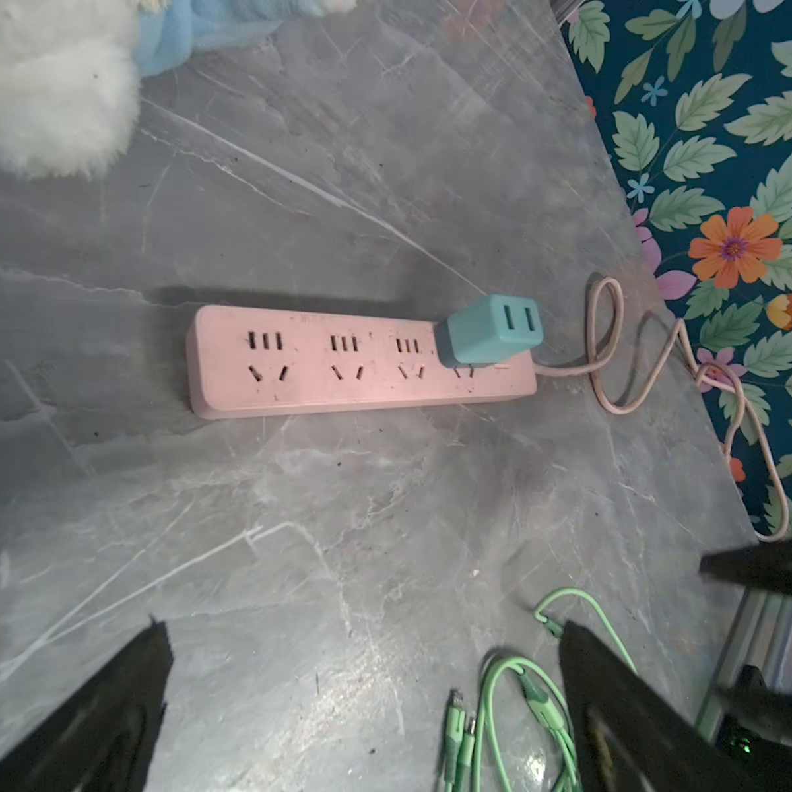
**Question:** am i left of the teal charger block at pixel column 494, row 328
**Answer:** Yes

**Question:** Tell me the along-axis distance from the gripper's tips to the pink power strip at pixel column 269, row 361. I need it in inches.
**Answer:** Approx. 5in

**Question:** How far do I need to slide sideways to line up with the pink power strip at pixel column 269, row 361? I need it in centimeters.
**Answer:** 5cm to the left

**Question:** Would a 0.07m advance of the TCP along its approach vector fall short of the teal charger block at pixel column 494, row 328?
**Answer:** Yes

